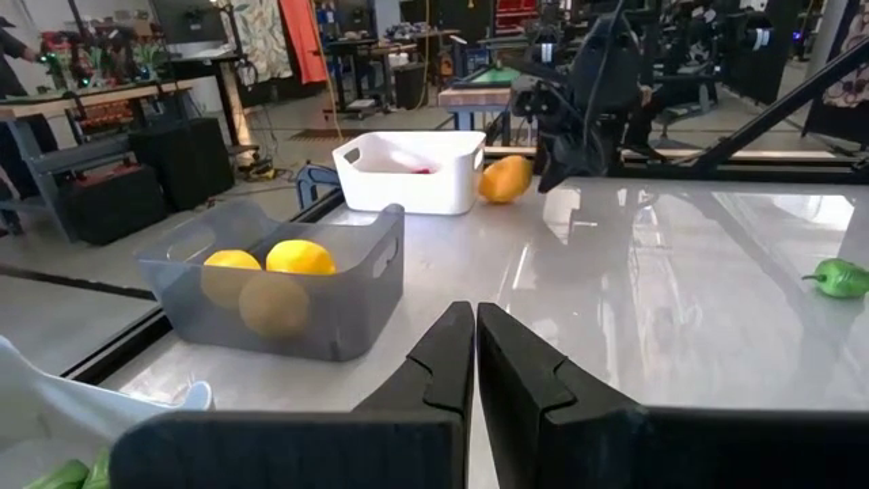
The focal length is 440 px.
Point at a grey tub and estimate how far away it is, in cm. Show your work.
Pixel: (312, 319)
Endpoints: (141, 275), (403, 285)
Apparent span = sqrt((403 - 141)^2 + (285 - 275)^2) = 262 px
Actual span ≈ 20.8 cm
Depth = focal length * actual span / apparent span = 440 * 20.8 / 262 = 34.9 cm
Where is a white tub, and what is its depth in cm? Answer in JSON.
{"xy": [406, 179], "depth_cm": 55.6}
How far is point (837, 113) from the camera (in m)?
3.31
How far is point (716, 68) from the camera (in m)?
1.53
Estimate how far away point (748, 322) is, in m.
0.34
